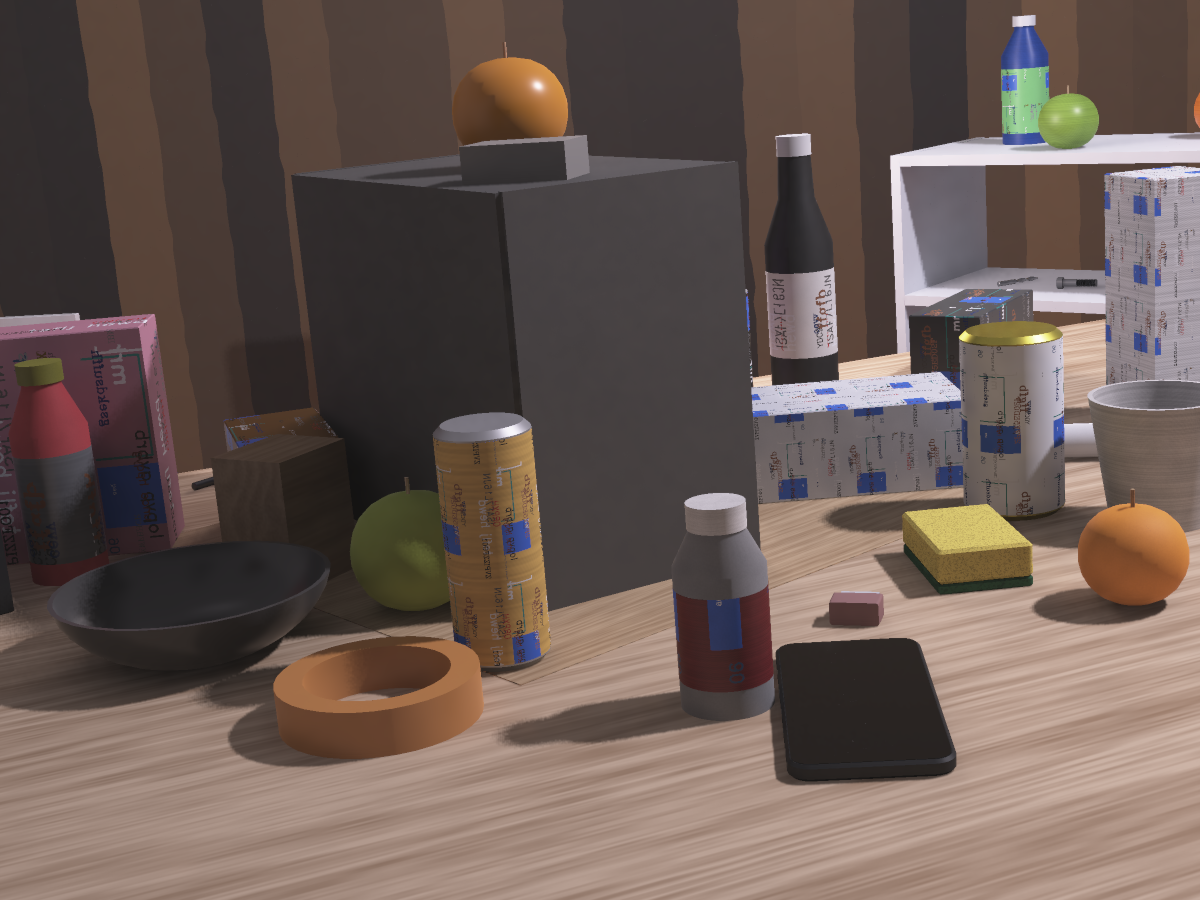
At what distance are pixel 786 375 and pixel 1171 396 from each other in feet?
1.464

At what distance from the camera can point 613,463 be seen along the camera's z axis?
102.5 cm

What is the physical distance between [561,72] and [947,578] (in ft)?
9.955

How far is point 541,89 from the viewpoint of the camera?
1104 mm

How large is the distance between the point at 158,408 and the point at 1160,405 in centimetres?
68.5

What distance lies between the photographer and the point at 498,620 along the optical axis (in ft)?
3.010

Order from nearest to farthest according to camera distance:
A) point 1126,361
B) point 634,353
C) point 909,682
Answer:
1. point 909,682
2. point 634,353
3. point 1126,361

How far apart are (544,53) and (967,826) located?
10.896 feet

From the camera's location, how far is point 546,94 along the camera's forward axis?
1.106 meters

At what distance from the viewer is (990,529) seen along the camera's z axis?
3.349 ft

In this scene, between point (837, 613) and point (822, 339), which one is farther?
point (822, 339)

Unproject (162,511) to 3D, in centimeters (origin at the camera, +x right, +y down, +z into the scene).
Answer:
(-30.7, 4.3, 120.4)

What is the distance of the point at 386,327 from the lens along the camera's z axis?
3.708 feet

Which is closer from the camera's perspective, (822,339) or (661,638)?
(661,638)

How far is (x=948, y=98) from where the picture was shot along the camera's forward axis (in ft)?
13.029

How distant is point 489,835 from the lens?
0.741 m

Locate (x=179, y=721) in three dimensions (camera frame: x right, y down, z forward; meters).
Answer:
(-0.220, 0.142, 0.897)
